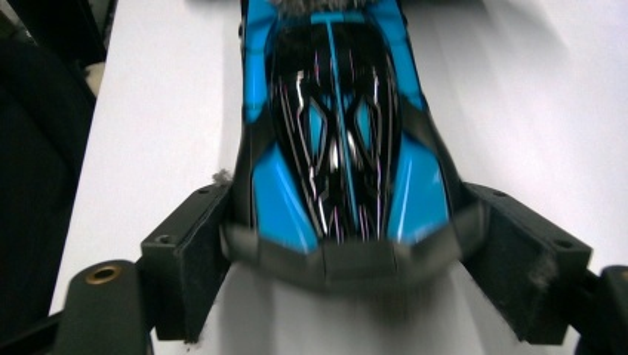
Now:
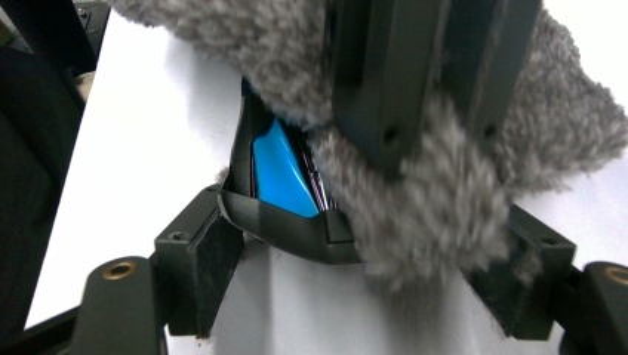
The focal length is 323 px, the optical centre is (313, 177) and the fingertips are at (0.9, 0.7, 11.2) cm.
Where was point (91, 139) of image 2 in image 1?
[102, 136]
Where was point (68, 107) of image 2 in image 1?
[79, 99]
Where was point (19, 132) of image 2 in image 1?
[34, 123]
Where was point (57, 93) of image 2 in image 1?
[66, 86]
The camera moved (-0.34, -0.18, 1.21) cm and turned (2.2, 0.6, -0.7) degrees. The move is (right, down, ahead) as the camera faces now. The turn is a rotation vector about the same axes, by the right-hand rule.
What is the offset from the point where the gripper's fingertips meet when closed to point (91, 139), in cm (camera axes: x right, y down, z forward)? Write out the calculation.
Same point in image 1: (102, 136)
Lens distortion: small
Without the rotation = (102, 136) rotated by (-2.2, -0.6, 0.7) degrees = (99, 146)
Disparity in x = 99 - 91 = 8 px, too small to triangulate
Estimated depth ≈ 12.2 cm
Right of the camera = (x - centre x) × depth / focal length = (91 - 313) × 12.2 / 323 = -8.4 cm
Down from the camera = (y - centre y) × depth / focal length = (139 - 177) × 12.2 / 323 = -1.4 cm
Offset = (right, down, depth) - fingertips = (-8.4, -1.4, 12.2) - (0.9, 0.7, 11.2) = (-9.3, -2.1, 1.0) cm
Between the fingers? no
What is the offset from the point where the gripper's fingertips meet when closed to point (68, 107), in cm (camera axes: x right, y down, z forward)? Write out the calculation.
Same point in image 1: (79, 99)
Lens distortion: small
Without the rotation = (79, 99) rotated by (-2.2, -0.6, 0.7) degrees = (77, 109)
Disparity in x = 77 - 68 = 9 px, too small to triangulate
Estimated depth ≈ 22.7 cm
Right of the camera ≈ -17.4 cm
Down from the camera ≈ -5.0 cm
Offset = (right, down, depth) - fingertips = (-17.4, -5.0, 22.7) - (0.9, 0.7, 11.2) = (-18.3, -5.7, 11.5) cm
Between the fingers? no
